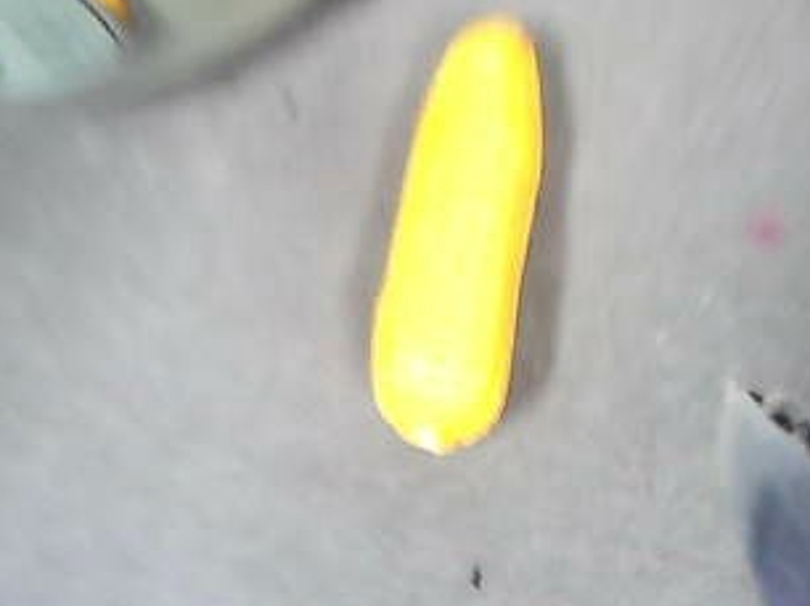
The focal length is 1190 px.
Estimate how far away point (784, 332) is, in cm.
34.8
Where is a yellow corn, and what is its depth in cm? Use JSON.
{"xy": [443, 334], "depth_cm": 34.4}
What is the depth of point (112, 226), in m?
0.41
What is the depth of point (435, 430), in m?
0.35
